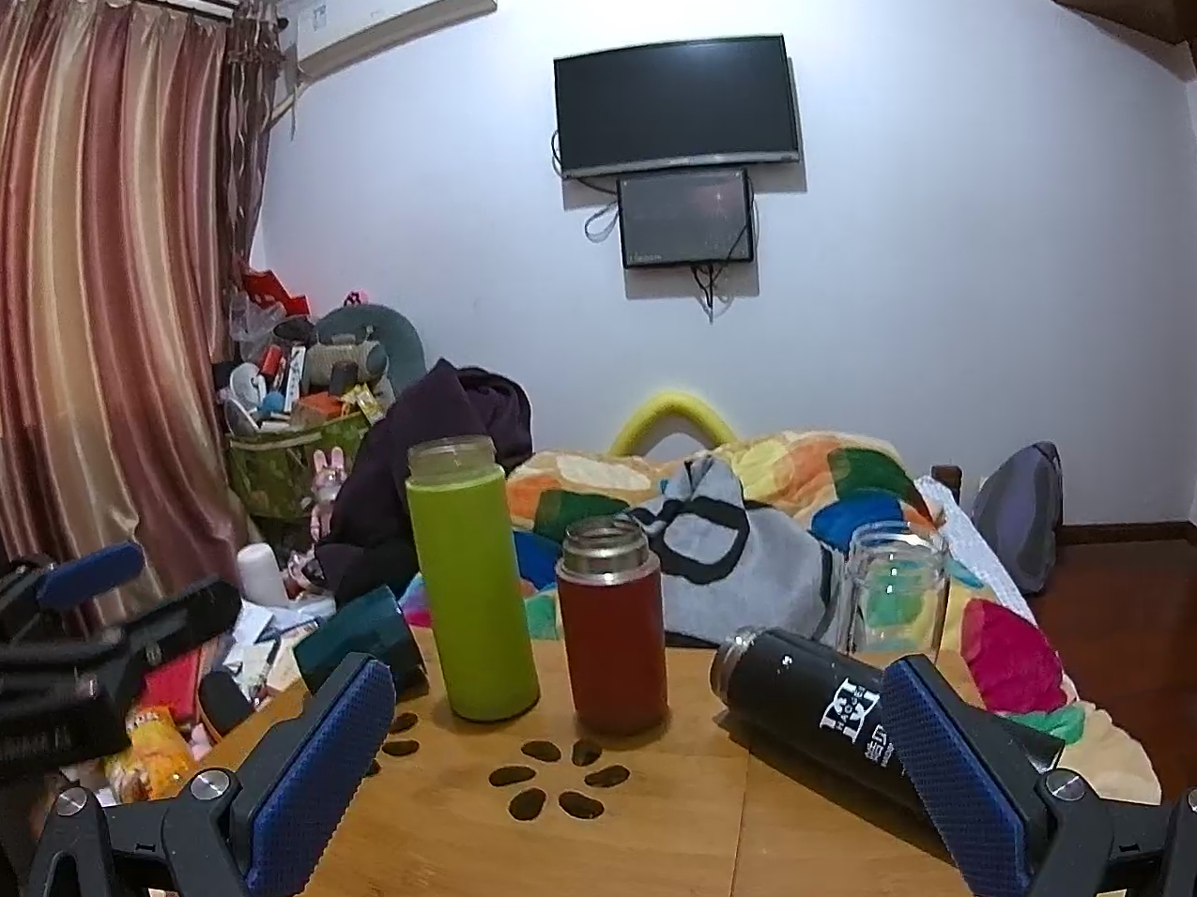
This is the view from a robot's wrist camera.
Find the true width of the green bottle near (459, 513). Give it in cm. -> roughly 6.0 centimeters
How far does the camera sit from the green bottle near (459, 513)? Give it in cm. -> roughly 32.4 centimeters
